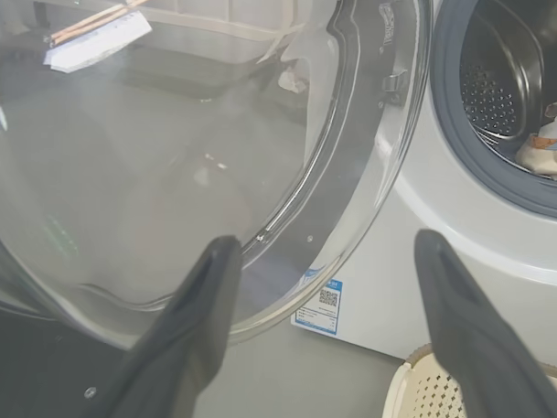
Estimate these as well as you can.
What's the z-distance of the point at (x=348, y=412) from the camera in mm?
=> Roughly 572 mm
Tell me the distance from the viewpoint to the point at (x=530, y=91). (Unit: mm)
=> Roughly 616 mm
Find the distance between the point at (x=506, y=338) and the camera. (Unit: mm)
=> Roughly 69 mm
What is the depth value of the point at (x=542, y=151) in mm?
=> Roughly 467 mm
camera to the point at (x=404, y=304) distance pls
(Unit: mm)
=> Roughly 553 mm
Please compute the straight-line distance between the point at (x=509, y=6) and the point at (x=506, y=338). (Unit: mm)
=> Roughly 653 mm
